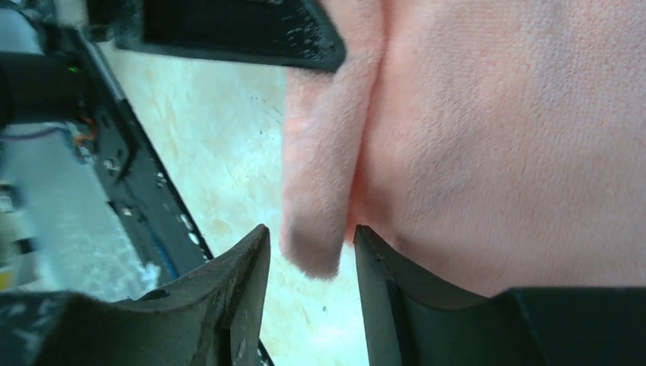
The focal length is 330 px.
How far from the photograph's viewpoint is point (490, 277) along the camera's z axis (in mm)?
129

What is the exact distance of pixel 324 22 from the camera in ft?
0.42

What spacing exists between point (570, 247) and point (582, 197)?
0.02 m

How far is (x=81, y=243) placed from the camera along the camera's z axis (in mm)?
453

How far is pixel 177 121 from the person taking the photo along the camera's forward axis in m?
0.26

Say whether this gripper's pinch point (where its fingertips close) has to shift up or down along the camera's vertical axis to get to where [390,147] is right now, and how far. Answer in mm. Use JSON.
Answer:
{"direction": "up", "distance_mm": 36}

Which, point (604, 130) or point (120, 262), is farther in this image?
point (120, 262)

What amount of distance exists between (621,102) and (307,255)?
11.7 cm

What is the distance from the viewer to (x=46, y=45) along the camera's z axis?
0.34m

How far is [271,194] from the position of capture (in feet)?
0.70

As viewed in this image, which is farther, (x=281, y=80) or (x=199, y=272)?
(x=281, y=80)

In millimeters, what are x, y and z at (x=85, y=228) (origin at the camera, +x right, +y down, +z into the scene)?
(-311, 56, 426)

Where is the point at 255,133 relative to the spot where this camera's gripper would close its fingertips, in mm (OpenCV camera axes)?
(-39, -53, 60)

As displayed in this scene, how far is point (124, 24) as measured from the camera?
105 mm

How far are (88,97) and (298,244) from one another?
29.8 centimetres

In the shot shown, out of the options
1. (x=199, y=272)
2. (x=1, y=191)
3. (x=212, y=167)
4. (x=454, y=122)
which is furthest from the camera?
(x=1, y=191)

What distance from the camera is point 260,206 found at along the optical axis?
0.736 ft

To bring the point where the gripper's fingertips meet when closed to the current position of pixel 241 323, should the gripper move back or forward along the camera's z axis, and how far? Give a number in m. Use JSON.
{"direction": "back", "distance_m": 0.058}

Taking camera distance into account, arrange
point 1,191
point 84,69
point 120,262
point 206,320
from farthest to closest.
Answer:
point 1,191 > point 120,262 > point 84,69 > point 206,320

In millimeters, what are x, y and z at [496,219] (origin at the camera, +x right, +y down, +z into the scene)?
(64, 13, 121)

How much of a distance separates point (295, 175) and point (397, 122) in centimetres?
4.6

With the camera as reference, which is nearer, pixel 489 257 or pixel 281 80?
pixel 489 257

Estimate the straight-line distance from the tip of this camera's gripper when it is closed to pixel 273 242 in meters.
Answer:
0.09

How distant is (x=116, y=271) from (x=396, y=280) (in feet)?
1.39

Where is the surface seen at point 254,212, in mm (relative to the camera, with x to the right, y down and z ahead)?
(-48, 19, 230)

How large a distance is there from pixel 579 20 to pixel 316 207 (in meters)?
0.11

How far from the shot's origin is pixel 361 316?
19.6cm
